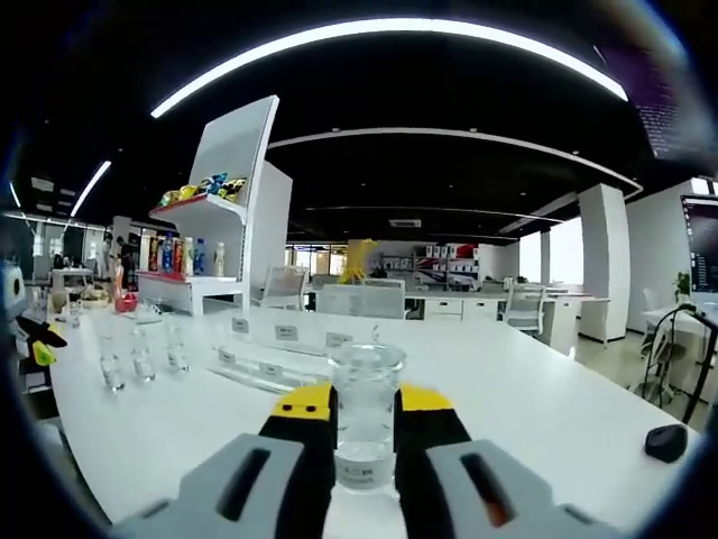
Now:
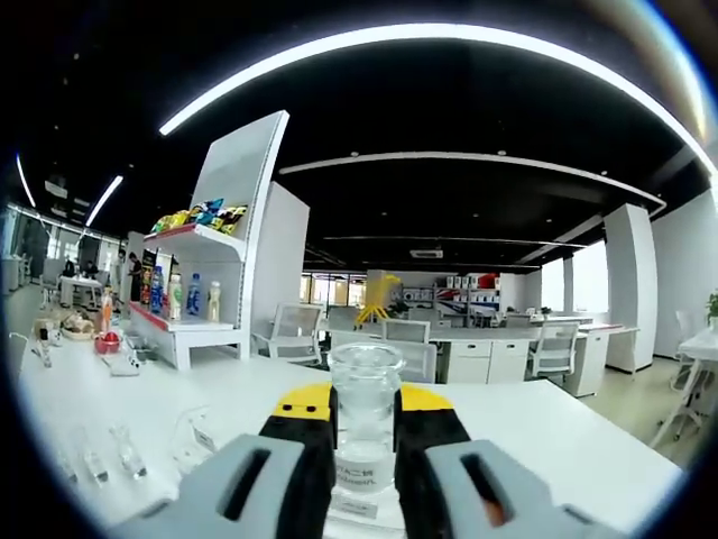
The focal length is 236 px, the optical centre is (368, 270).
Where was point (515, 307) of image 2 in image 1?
[493, 276]
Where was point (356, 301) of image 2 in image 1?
[337, 270]
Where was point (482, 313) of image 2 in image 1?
[461, 282]
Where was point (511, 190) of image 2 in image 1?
[485, 164]
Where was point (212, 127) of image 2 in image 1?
[205, 109]
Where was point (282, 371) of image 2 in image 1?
[277, 315]
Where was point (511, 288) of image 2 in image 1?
[489, 258]
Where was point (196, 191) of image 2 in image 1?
[194, 169]
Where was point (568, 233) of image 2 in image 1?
[544, 207]
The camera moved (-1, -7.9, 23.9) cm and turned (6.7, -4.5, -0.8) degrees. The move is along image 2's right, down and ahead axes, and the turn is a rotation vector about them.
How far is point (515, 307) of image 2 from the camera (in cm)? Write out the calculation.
In image 1: (493, 276)
Lens distortion: too large to triangulate
Estimated depth ~ 502.2 cm
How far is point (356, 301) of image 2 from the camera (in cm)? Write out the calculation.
In image 1: (337, 270)
Lens distortion: small
Corrected for the turn = (337, 270) rotated by (-6.7, 4.5, 0.8) degrees = (355, 297)
Disparity in y = 297 - 301 = -4 px, too small to triangulate
Estimated depth ~ 506.3 cm
